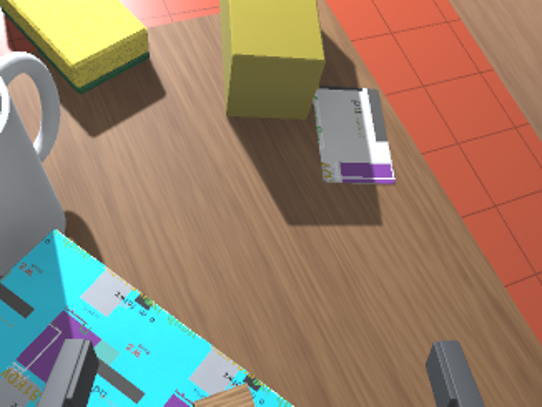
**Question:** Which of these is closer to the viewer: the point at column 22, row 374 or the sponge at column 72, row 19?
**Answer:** point at column 22, row 374

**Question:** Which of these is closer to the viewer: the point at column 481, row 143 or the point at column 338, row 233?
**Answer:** point at column 338, row 233

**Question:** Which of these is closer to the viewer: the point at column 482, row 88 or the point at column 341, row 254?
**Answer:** point at column 341, row 254

